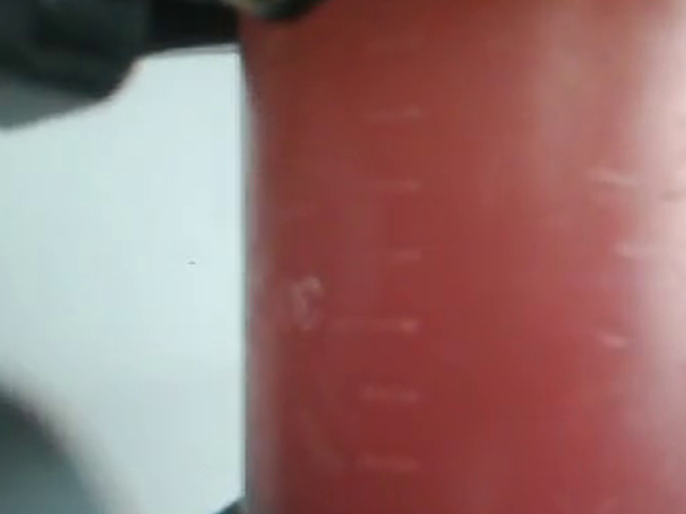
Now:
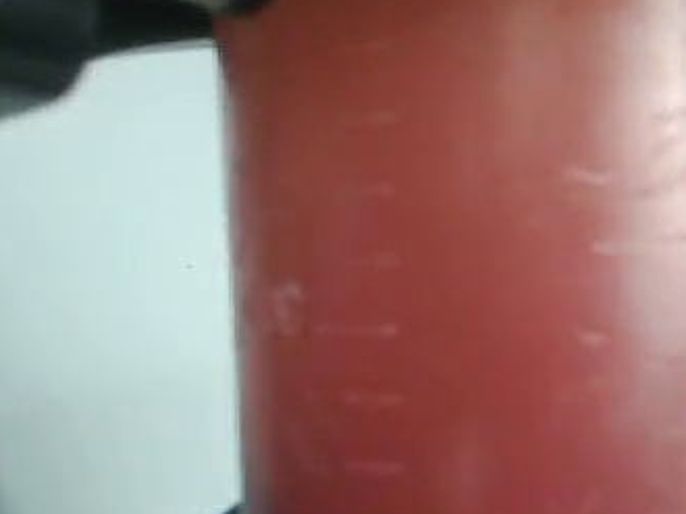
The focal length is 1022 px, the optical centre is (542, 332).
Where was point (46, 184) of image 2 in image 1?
[46, 177]
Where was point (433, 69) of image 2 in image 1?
[462, 70]
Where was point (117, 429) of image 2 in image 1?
[113, 426]
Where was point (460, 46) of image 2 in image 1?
[491, 47]
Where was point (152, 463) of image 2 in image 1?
[148, 461]
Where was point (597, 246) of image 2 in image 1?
[622, 248]
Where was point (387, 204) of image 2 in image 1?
[411, 209]
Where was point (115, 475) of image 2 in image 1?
[110, 472]
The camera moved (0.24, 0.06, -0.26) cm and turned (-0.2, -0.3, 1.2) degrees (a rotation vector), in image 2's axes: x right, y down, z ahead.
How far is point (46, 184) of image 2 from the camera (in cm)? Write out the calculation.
Same point in image 1: (46, 177)
Lens distortion: small
With the camera's turn undone = (46, 177) rotated by (0.2, 0.3, -1.2) degrees = (49, 184)
Parallax in x = 49 - 46 = 3 px, too small to triangulate
Depth: about 51.4 cm
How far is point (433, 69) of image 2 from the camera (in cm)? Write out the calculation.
Same point in image 1: (462, 70)
Lens distortion: small
With the camera's turn undone = (462, 70) rotated by (0.2, 0.3, -1.2) degrees = (462, 68)
Parallax in x = 462 - 433 = 29 px
Pixels from centre = 462 - 542 = -80 px
Depth = (focal length * move right - pixels from centre * move ahead) / parallax = (1022 * 0.24 - (-80) * (-0.26)) / 29 = (245.28 - 20.8) / 29 = 224.48 / 29 = 7.7 cm
